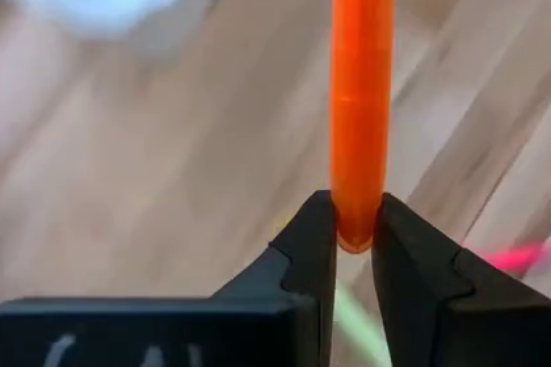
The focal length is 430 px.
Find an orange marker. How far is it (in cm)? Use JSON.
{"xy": [362, 72], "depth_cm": 8.4}
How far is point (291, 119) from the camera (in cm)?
27.9
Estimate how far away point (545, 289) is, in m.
0.265
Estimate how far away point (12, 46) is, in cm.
28.5
